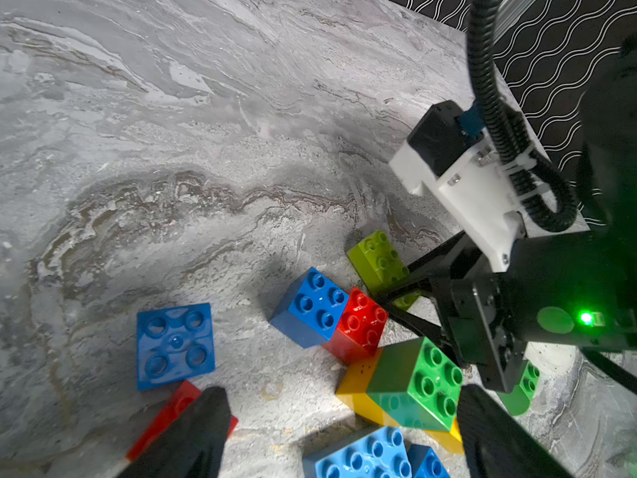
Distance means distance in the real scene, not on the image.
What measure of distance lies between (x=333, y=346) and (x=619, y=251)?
0.545ft

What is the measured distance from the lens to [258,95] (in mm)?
284

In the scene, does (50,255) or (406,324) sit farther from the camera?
(406,324)

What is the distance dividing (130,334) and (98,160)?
105 mm

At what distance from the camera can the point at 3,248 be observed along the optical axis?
6.62 inches

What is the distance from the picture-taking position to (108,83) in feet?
0.740

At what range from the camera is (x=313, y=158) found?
283mm

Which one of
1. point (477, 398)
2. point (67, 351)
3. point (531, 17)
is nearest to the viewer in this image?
point (477, 398)

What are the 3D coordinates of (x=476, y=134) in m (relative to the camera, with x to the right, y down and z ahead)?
(0.088, -0.054, 0.159)

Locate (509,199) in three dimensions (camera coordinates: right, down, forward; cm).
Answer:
(11.0, -2.2, 16.5)

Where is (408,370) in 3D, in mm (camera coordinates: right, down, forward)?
(49, 66, 159)

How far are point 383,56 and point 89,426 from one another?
464 millimetres

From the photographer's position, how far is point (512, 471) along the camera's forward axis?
65mm

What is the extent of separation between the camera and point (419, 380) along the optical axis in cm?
15.2

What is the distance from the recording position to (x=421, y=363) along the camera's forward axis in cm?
15.8

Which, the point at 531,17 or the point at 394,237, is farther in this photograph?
the point at 531,17

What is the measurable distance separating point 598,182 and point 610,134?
0.025m

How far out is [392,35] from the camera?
1.487ft

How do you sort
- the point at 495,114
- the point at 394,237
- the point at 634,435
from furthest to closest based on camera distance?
the point at 634,435 > the point at 394,237 > the point at 495,114

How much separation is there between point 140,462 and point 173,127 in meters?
0.217

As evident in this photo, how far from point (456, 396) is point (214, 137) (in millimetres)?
237

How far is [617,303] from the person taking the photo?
12.7cm

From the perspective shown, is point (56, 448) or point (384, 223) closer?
point (56, 448)
